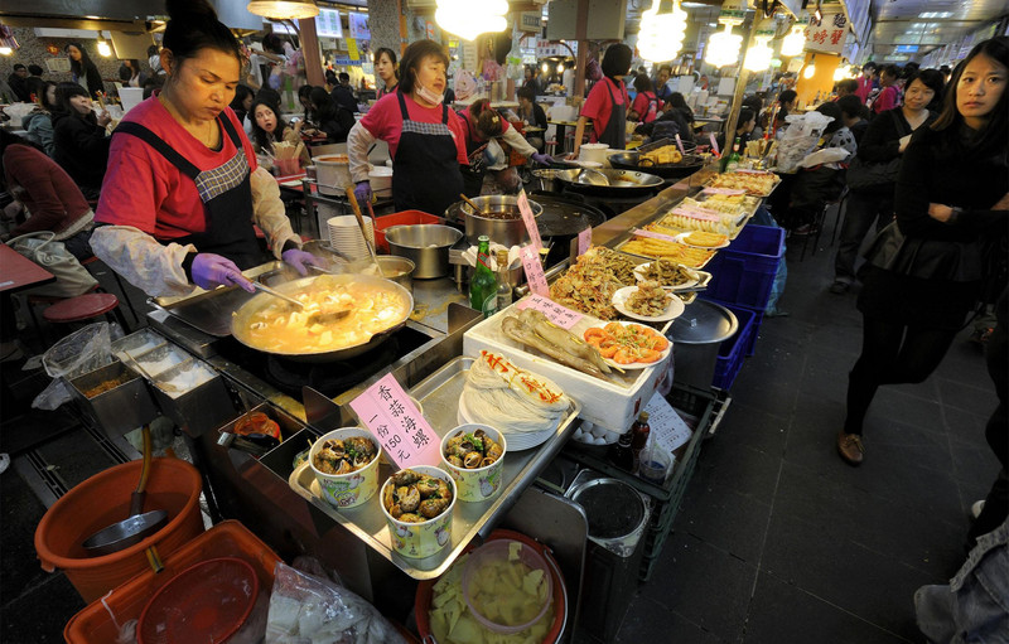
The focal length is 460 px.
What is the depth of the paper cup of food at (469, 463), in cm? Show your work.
Edges: (473, 424), (473, 502)
True size ≈ 22.4 cm
Size in pixels = 502 - 424 = 78 px
Distance = focal length × true size / size in pixels = 460 × 22.4 / 78 = 132.1 cm
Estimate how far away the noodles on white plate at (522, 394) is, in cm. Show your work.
Edges: (466, 374), (567, 411)
True size ≈ 34.9 cm
Size in pixels = √((567 - 466)² + (411 - 374)²) = 108 px
Distance = focal length × true size / size in pixels = 460 × 34.9 / 108 = 148.6 cm
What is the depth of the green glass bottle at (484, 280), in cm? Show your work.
Edges: (483, 235), (483, 315)
True size ≈ 38.0 cm
Size in pixels = 315 - 235 = 80 px
Distance = focal length × true size / size in pixels = 460 × 38.0 / 80 = 218.5 cm
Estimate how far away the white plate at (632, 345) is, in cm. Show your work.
Edges: (587, 343), (671, 343)
True size ≈ 31.9 cm
Size in pixels = 671 - 587 = 84 px
Distance = focal length × true size / size in pixels = 460 × 31.9 / 84 = 174.7 cm
